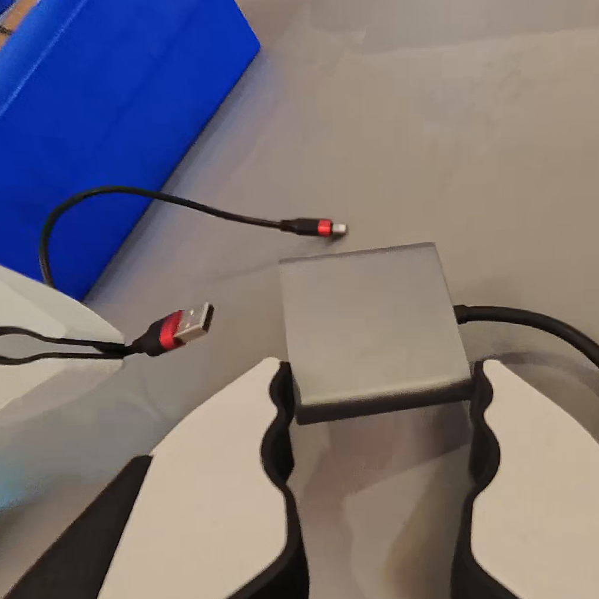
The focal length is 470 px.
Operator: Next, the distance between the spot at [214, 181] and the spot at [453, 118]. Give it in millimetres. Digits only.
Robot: 191
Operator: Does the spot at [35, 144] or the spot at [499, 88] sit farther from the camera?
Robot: spot at [35, 144]
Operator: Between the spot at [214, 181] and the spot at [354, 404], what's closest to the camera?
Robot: spot at [354, 404]
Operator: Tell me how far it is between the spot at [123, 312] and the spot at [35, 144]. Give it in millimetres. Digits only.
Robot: 120
